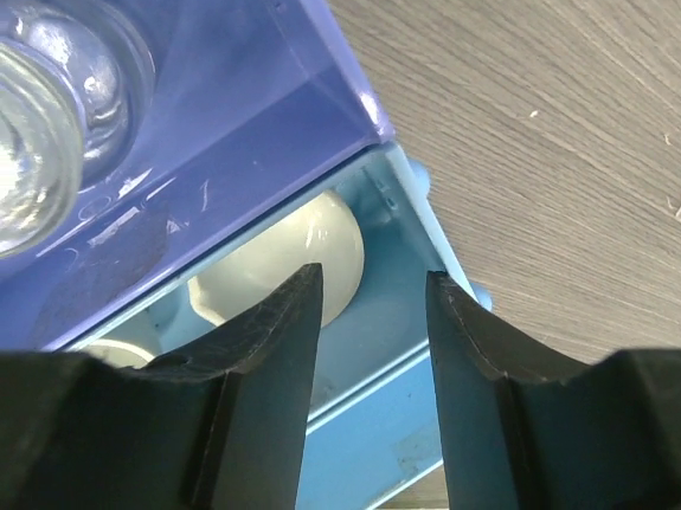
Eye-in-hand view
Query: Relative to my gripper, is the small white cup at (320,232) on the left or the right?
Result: Left.
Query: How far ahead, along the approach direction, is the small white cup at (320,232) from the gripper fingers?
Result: Around 1.9 centimetres.
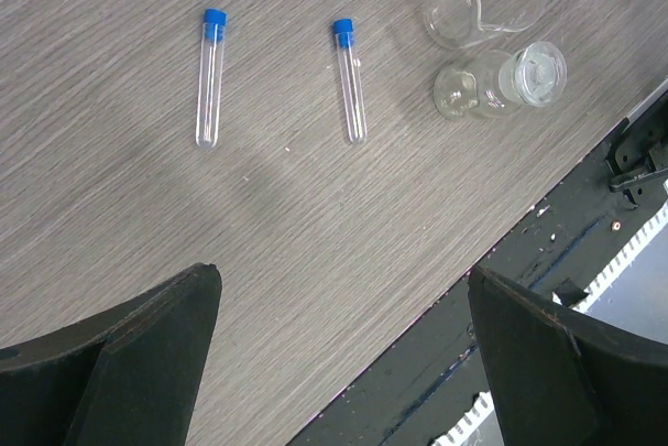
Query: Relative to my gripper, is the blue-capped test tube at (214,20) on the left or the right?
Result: Left.
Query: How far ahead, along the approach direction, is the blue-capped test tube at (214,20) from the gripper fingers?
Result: Around 18.2 centimetres.
